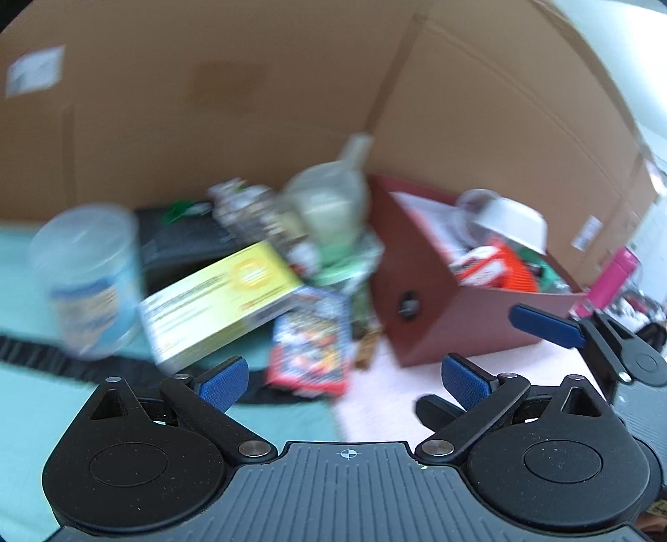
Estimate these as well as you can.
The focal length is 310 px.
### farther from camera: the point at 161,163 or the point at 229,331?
The point at 161,163.

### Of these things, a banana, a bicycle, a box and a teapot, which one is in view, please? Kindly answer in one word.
Box

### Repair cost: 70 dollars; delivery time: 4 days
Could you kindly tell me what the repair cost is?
70 dollars

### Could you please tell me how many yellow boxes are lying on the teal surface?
There is one yellow box on the teal surface.

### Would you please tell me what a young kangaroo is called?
A joey

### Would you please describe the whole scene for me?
A black and grey gripper with blue pads reaches toward a cluttered surface covered in teal and pale pink. On it are a clear tub, a yellow and white box, a colourful red-edged packet, some plastic-wrapped items and a dark red bin filled with assorted objects. A large sheet of brown cardboard stands behind them.

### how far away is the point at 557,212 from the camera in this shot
0.482 m.

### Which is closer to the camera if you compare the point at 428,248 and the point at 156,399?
The point at 156,399.

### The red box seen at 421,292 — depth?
0.252 m.

